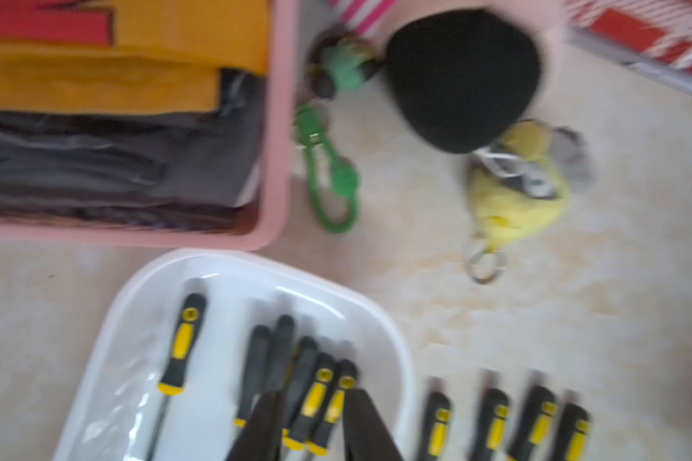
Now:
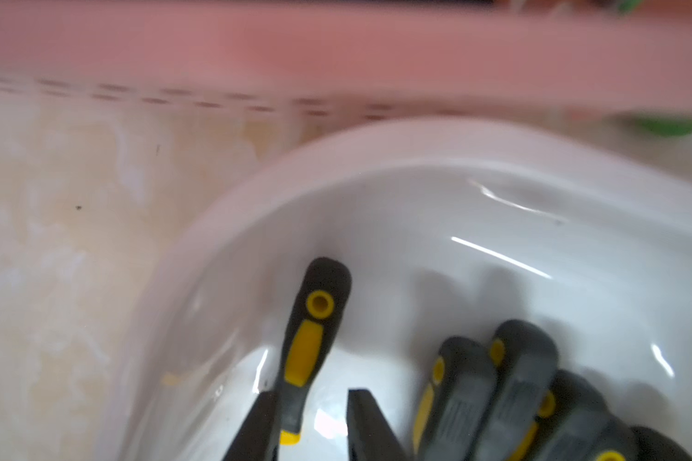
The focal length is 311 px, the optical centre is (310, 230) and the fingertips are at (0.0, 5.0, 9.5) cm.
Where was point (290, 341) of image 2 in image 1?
[175, 335]
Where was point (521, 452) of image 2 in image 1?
[287, 375]
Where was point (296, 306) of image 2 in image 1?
[178, 317]
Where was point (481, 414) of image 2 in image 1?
[265, 357]
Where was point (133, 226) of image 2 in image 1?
[87, 285]
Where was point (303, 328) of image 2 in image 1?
[182, 328]
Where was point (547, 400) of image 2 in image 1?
[298, 349]
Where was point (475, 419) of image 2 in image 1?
[263, 360]
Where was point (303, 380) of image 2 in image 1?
[183, 356]
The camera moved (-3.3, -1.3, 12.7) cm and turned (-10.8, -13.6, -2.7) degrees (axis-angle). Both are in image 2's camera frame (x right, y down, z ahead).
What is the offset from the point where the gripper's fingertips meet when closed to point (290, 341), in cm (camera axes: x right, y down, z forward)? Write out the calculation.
In image 1: (175, 335)
Lens distortion: small
Corrected for the turn = (175, 335) rotated by (10.8, 13.6, 2.7) degrees = (257, 264)
Disparity in y = 264 − 341 = -77 px
Pixels from centre = 264 − 230 = 34 px
Depth = (focal length × move down − pixels from centre × move ahead) / disparity = (311 × (-1.3) − 34 × 12.7) / (-77) = (-404.3 − 431.8) / (-77) = -836.1 / (-77) = 10.9 cm
Right of the camera ≈ -0.7 cm
Down from the camera ≈ 3.6 cm
Offset = (right, down, depth) − fingertips = (-0.7, 3.6, 10.9) − (0.0, 5.0, 9.5) = (-0.7, -1.4, 1.4) cm
Would closing now pinch that exact spot? no
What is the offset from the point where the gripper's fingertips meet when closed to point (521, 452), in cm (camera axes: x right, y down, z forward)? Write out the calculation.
In image 1: (287, 375)
Lens distortion: small
Corrected for the turn = (287, 375) rotated by (10.8, 13.6, 2.7) degrees = (355, 310)
Disparity in x = 355 − 521 = -166 px
Pixels from centre = 355 − 310 = 45 px
Depth = (focal length × move right − pixels from centre × move ahead) / disparity = (311 × (-3.3) − 45 × 12.7) / (-166) = (-1026.3 − 571.5) / (-166) = -1597.8 / (-166) = 9.6 cm
Right of the camera ≈ 6.6 cm
Down from the camera ≈ 6.5 cm
Offset = (right, down, depth) − fingertips = (6.6, 6.5, 9.6) − (0.0, 5.0, 9.5) = (6.6, 1.5, 0.1) cm
Would closing now pinch that exact spot? no
